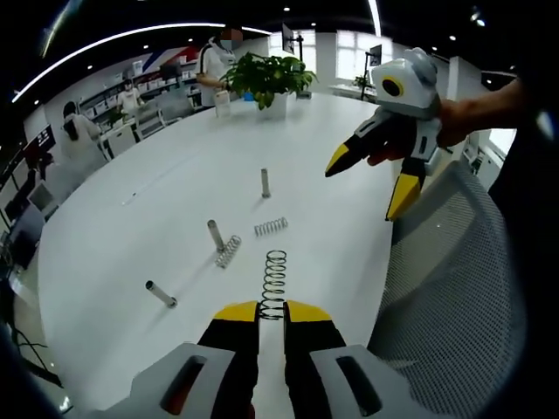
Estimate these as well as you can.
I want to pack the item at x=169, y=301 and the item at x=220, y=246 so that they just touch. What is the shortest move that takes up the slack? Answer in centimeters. 10 cm
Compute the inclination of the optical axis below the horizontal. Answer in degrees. 43°
